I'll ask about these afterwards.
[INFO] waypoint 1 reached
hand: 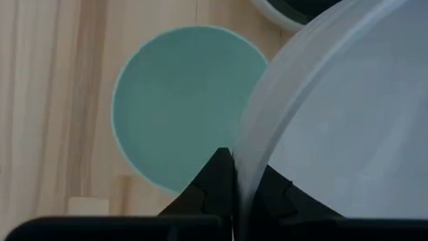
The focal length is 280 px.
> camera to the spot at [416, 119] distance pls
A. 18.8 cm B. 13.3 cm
B
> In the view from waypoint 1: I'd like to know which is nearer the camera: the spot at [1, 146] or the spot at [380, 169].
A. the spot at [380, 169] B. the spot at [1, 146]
A
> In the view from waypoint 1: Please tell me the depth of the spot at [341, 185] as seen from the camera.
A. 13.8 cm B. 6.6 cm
A
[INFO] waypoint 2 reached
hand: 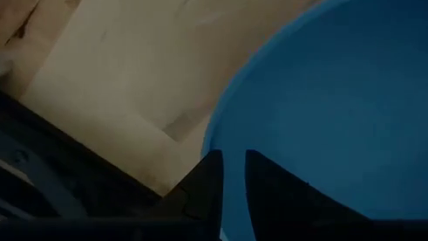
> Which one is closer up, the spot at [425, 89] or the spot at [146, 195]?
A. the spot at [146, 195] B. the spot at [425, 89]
B
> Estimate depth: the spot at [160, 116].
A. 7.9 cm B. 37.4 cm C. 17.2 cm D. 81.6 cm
C
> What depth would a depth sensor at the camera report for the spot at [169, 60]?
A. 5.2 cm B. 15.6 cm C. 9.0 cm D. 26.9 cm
B
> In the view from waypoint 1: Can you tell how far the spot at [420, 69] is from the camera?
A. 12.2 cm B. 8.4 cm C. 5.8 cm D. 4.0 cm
A
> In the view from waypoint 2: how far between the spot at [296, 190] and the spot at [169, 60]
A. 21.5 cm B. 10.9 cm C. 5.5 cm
B
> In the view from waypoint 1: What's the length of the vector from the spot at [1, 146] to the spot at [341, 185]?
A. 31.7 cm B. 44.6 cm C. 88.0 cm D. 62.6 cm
A
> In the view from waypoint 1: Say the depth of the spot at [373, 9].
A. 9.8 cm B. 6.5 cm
B
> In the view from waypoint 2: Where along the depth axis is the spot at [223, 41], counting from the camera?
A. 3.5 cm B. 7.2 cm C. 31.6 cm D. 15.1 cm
D
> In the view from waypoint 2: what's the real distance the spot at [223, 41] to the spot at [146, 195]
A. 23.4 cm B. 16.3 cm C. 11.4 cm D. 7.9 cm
C
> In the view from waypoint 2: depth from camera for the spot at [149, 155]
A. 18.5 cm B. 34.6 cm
A
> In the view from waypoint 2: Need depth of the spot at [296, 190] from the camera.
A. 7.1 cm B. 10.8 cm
A
